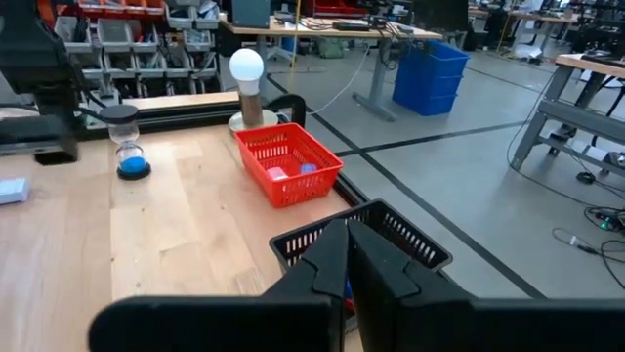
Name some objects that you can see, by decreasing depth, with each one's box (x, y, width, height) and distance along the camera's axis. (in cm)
wooden desk: [509, 12, 69, 41], 516.2 cm
wooden desk: [220, 14, 222, 107], 311.0 cm
blue plastic object: [393, 40, 76, 75], 293.3 cm
gray storage bin: [189, 52, 28, 27], 205.5 cm
gray storage bin: [183, 29, 30, 23], 194.9 cm
gray storage bin: [135, 52, 32, 26], 190.1 cm
gray storage bin: [104, 52, 35, 27], 187.2 cm
wooden desk: [556, 54, 69, 25], 187.1 cm
gray storage bin: [165, 5, 30, 24], 184.1 cm
gray storage bin: [97, 19, 34, 34], 179.0 cm
lamp base: [229, 110, 50, 23], 60.8 cm
red plastic basket: [235, 123, 109, 84], 55.6 cm
white light bulb: [229, 49, 35, 47], 53.6 cm
blue plastic object: [301, 163, 16, 11], 48.6 cm
pink object: [267, 167, 21, 14], 46.5 cm
black plastic basket: [270, 199, 182, 133], 38.6 cm
wooden desk: [0, 125, 348, 227], 36.2 cm

